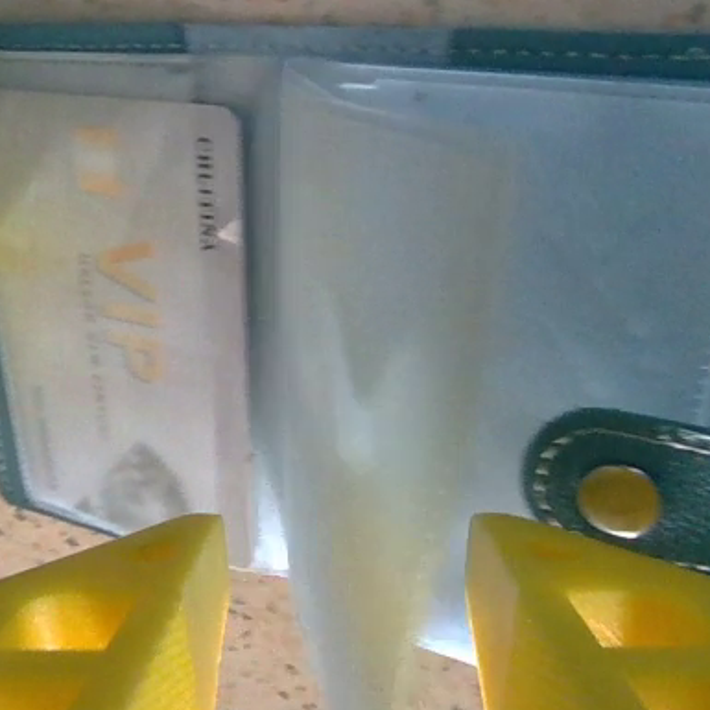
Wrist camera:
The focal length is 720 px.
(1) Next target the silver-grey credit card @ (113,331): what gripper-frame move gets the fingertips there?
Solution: Left: 0.042 m, up: 0.005 m, forward: 0.047 m
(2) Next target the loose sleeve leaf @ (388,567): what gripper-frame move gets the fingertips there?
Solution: Right: 0.008 m, down: 0.028 m, forward: 0.022 m
